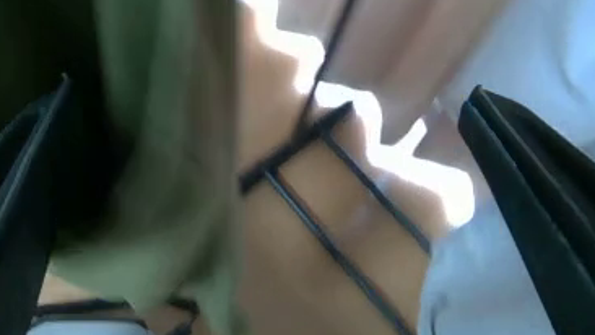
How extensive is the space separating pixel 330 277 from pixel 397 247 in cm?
14.8

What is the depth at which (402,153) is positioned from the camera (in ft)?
3.792

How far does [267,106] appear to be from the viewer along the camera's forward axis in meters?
1.165

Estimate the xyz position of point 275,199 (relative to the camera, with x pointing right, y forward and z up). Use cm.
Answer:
(-4.8, 109.7, -6.4)

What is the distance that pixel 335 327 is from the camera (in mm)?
1039

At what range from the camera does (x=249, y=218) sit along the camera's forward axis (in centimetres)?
108.7

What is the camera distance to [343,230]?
1.094m

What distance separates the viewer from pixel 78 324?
751mm

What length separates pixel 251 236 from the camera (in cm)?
107.4

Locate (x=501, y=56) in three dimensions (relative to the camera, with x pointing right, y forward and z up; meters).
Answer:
(0.208, 0.561, 0.116)

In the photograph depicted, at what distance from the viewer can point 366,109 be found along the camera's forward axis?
3.861 ft

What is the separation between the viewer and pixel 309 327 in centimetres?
103.3

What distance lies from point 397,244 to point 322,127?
28.5cm

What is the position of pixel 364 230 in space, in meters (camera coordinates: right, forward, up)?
(0.132, 1.099, -0.124)
